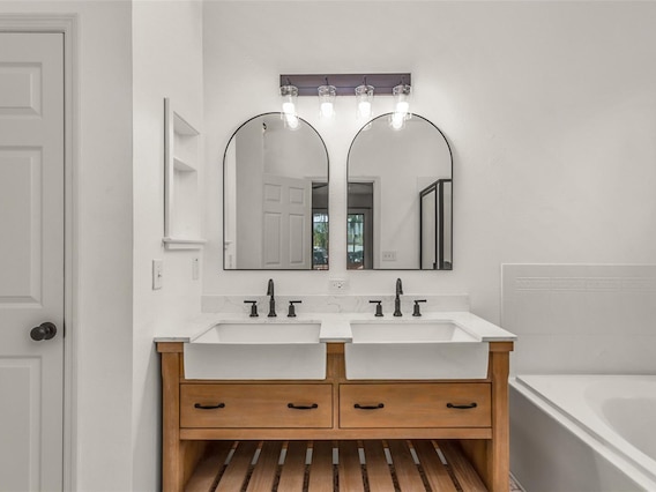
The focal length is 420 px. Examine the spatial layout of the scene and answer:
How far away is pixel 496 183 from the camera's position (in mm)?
2273

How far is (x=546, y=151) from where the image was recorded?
7.40 ft

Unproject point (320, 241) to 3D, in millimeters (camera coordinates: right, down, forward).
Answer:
(-40, -22, 2302)

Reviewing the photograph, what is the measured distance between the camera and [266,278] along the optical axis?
7.60 ft

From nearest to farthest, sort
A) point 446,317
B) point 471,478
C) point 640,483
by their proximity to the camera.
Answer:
point 640,483, point 471,478, point 446,317

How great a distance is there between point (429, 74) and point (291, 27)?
80cm

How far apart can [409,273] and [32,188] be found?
1719 mm

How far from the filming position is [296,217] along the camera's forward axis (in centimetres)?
230

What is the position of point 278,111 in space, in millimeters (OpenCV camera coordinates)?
(-270, -742, 2322)

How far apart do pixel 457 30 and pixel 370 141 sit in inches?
30.6

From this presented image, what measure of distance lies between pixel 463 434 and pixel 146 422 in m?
1.23

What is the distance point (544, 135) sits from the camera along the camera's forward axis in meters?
2.26

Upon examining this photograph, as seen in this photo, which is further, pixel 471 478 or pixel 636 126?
pixel 636 126

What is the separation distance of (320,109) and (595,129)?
1.49 metres

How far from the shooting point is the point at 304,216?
2.30 metres

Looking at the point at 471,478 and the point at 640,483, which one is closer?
the point at 640,483

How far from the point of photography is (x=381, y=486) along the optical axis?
5.66 feet

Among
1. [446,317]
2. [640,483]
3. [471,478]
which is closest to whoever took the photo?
[640,483]

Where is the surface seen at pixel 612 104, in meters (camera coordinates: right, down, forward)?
(1.54, -0.76, 2.24)

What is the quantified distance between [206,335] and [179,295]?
0.74 feet

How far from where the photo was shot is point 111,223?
147cm

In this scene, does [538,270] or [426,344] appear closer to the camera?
[426,344]

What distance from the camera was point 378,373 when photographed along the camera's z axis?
5.52ft
